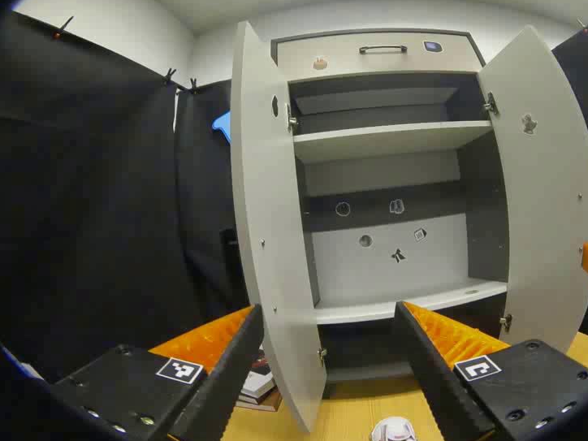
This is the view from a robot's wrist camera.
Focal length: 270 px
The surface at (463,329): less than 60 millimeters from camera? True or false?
False

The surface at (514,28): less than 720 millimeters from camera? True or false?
False

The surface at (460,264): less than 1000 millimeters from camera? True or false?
True

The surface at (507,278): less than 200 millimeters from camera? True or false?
False

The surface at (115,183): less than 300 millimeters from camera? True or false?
False

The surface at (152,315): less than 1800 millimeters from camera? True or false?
True

